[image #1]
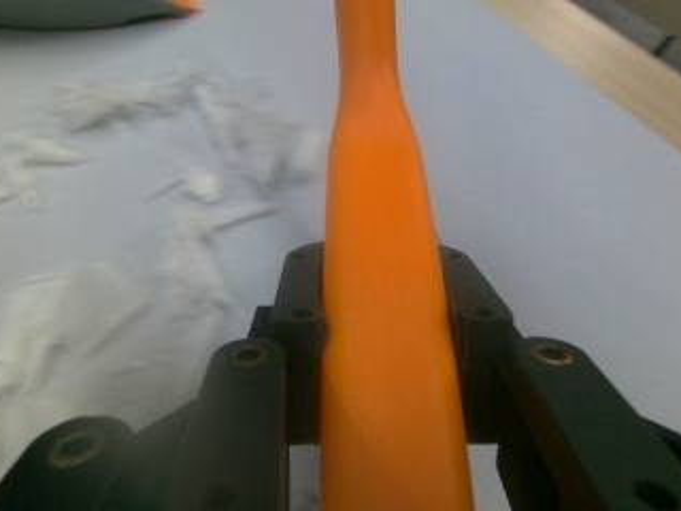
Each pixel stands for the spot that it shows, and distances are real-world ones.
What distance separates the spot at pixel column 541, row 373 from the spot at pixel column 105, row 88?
roughly 210mm
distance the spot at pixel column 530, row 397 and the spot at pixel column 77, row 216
roughly 160mm
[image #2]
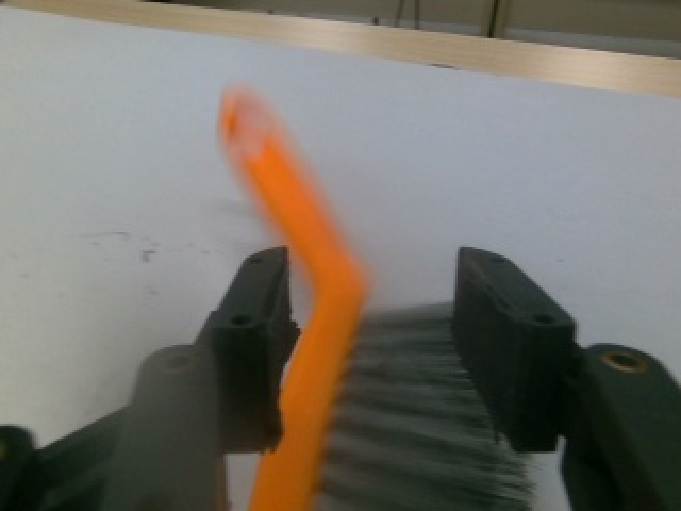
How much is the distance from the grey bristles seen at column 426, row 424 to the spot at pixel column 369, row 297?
roughly 60mm
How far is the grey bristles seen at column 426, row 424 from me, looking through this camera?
roughly 164mm
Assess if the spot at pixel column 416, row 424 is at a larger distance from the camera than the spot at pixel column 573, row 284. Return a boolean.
false
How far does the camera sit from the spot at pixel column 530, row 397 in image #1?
roughly 63mm
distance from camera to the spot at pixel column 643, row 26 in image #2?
roughly 1157mm
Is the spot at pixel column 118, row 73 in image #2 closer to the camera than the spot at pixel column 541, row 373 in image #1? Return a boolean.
false
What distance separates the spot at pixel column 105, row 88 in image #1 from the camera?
roughly 201mm
